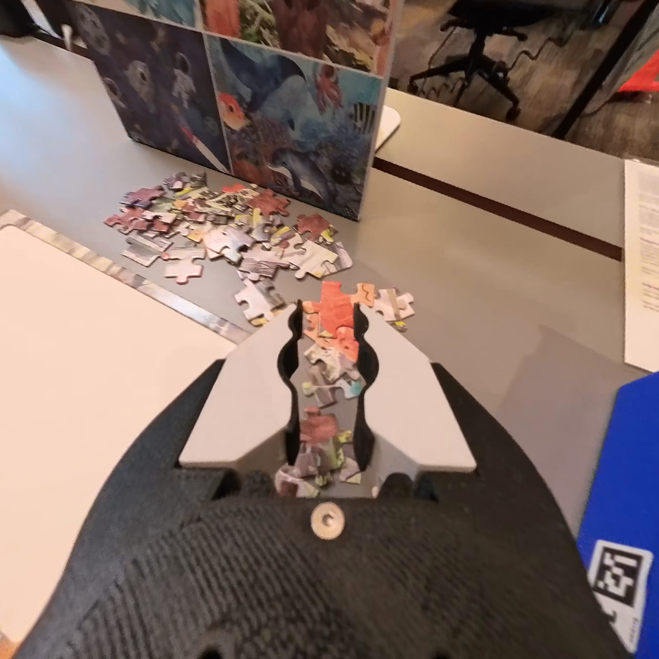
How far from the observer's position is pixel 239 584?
43 mm

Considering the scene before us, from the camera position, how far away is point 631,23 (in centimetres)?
106.4

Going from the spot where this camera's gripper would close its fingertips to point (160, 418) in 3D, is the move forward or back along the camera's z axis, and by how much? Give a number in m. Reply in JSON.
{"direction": "back", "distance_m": 0.080}

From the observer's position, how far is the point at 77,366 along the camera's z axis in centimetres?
20.5

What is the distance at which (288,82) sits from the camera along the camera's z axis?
0.702 ft

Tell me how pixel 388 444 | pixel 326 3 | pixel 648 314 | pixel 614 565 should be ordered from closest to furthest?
pixel 388 444 → pixel 614 565 → pixel 326 3 → pixel 648 314

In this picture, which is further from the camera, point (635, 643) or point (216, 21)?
point (216, 21)

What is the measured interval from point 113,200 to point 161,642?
0.36 meters

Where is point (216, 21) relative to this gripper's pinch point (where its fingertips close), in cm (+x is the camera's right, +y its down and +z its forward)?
(-8.4, -21.4, 5.2)

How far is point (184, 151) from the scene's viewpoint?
309 millimetres

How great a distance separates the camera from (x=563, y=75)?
1.92 meters

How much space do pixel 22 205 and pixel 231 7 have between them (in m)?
0.28

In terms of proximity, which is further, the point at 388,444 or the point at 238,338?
the point at 238,338

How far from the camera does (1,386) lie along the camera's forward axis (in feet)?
0.65

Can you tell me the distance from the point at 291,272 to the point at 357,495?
0.18 meters

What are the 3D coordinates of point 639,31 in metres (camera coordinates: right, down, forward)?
(1.206, -1.157, 1.074)

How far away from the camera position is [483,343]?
21.9cm

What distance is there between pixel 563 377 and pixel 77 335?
37.4 cm

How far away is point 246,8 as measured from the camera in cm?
19.1

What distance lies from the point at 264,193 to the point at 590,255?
0.33m

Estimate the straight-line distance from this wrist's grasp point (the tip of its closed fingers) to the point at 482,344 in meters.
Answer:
0.14

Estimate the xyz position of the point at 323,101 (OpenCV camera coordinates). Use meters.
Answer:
(-0.004, -0.175, 0.212)

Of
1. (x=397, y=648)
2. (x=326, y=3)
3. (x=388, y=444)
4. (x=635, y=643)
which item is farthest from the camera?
(x=326, y=3)

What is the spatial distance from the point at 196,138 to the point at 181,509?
1.148ft

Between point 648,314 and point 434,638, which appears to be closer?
point 434,638

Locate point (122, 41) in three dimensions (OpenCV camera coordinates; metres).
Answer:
(-0.186, -0.259, 0.249)

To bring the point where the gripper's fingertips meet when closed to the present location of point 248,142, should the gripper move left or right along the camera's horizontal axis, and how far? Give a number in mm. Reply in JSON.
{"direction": "left", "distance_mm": 78}
